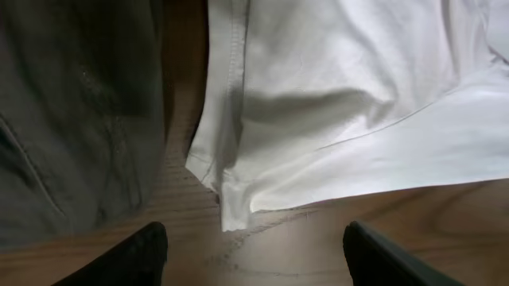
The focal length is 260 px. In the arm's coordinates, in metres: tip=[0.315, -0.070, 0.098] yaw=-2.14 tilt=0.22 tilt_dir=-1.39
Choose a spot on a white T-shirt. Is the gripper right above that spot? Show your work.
White T-shirt: at (355, 108)
Going straight down, the gripper lands at: (231, 145)
Offset right in the image ≈ 0.096 m
Offset up in the image ≈ 0.028 m
Image right, in the arm's axes = (cos(yaw), sin(yaw)) = (cos(-2.14), sin(-2.14)) = (-0.539, -0.842)
Image up, in the arm's axes = (-sin(yaw), cos(yaw)) = (0.842, -0.539)
Move = offset right × image right + offset up × image up = 0.096 × (-0.539, -0.842) + 0.028 × (0.842, -0.539) = (-0.028, -0.096) m
Target = tip + move = (0.315, -0.070) + (-0.028, -0.096) = (0.287, -0.166) m
Distance to move = √((-0.028)² + (-0.096)²) = 0.100 m
Lined up (within 0.02 m)? 0.100 ≥ 0.02, so no
